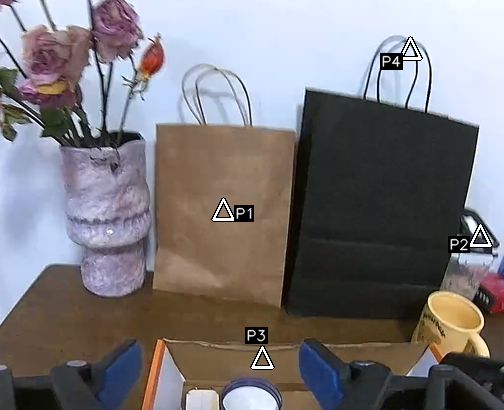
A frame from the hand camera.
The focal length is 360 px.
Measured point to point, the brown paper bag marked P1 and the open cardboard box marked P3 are 9.1 inches apart.
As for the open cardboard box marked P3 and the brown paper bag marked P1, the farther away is the brown paper bag.
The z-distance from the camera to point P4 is 20.4 inches.
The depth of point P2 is 21.5 inches.
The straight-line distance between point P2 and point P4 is 13.2 inches.
